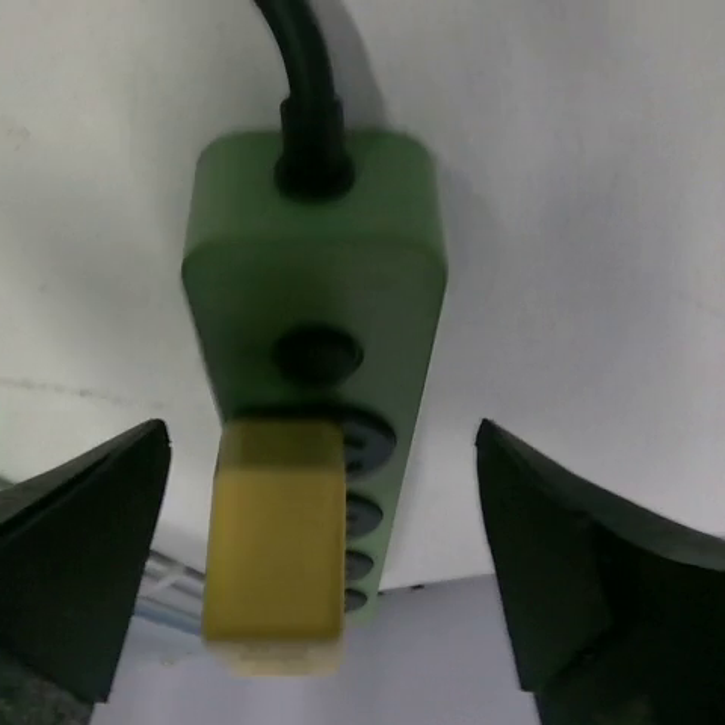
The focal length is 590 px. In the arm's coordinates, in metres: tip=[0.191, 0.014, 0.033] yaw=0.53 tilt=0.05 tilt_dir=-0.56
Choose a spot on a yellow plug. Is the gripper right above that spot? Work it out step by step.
Yellow plug: pixel (275, 550)
Going straight down, the gripper lands at: (318, 432)
Offset right in the image ≈ -0.008 m
Offset up in the image ≈ 0.018 m (measured in the arm's xy plane; from this camera angle, the point appears below the landing spot)
Image right, in the arm's axes = (cos(yaw), sin(yaw)) = (cos(0.53), sin(0.53)) = (0.863, 0.506)
Image up, in the arm's axes = (-sin(yaw), cos(yaw)) = (-0.506, 0.863)
Move = offset right × image right + offset up × image up = -0.008 × (0.863, 0.506) + 0.018 × (-0.506, 0.863) = (-0.016, 0.011) m
Goal = tip + move = (0.191, 0.014) + (-0.016, 0.011) = (0.175, 0.025) m
Distance to move = √((-0.016)² + 0.011²) = 0.019 m
Lined up (within 0.02 m)? 0.019 < 0.02, so yes
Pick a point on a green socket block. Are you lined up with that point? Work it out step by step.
Green socket block: pixel (275, 263)
Going straight down, the gripper lands at: (318, 432)
Offset right in the image ≈ -0.005 m
Offset up in the image ≈ 0.059 m
Image right, in the arm's axes = (cos(yaw), sin(yaw)) = (cos(0.53), sin(0.53)) = (0.863, 0.506)
Image up, in the arm's axes = (-sin(yaw), cos(yaw)) = (-0.506, 0.863)
Move = offset right × image right + offset up × image up = -0.005 × (0.863, 0.506) + 0.059 × (-0.506, 0.863) = (-0.034, 0.048) m
Goal = tip + move = (0.191, 0.014) + (-0.034, 0.048) = (0.157, 0.062) m
Distance to move = √((-0.034)² + 0.048²) = 0.059 m
Lined up (within 0.02 m)? 0.059 ≥ 0.02, so no
